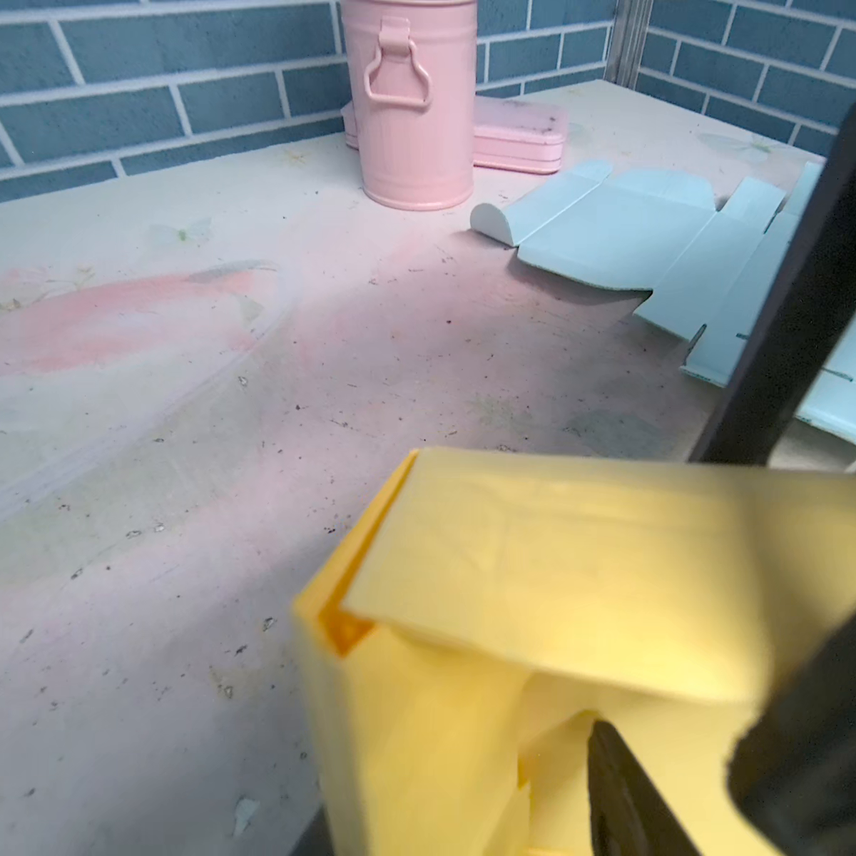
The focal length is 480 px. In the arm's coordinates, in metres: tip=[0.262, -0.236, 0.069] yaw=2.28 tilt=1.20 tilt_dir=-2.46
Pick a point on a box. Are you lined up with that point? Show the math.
Box: pixel (561, 564)
Going straight down, the gripper lands at: (469, 808)
Error right in the picture ≈ 0.007 m
Error up in the picture ≈ 0.008 m
Picture right, in the arm's axes = (cos(yaw), sin(yaw)) = (cos(2.28), sin(2.28)) = (-0.651, 0.759)
Picture up, in the arm's axes = (-sin(yaw), cos(yaw)) = (-0.759, -0.651)
Move = error right * picture right + error up * picture up = 0.007 * (-0.651, 0.759) + 0.008 * (-0.759, -0.651) = (-0.011, 0.000) m
Target = tip + move = (0.262, -0.236) + (-0.011, 0.000) = (0.251, -0.236) m
Length of the move = sqrt((-0.011)^2 + 0.000^2) = 0.011 m
Lined up (within 0.02 m)? 0.011 < 0.02, so yes
